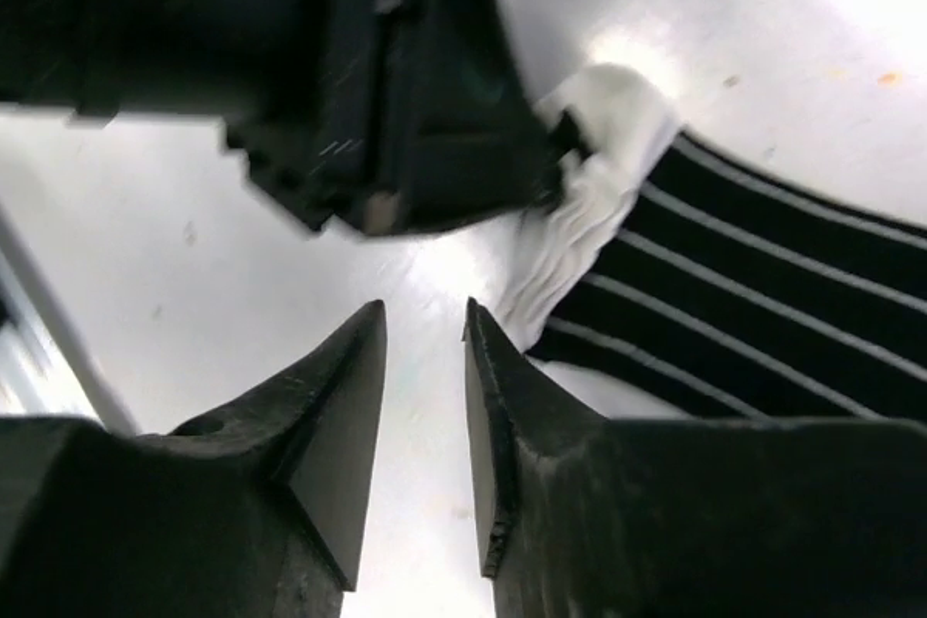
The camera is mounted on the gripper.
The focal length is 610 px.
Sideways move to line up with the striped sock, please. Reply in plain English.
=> Close to 9.8 cm to the right.
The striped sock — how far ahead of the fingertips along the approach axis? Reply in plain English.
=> 2.7 cm forward.
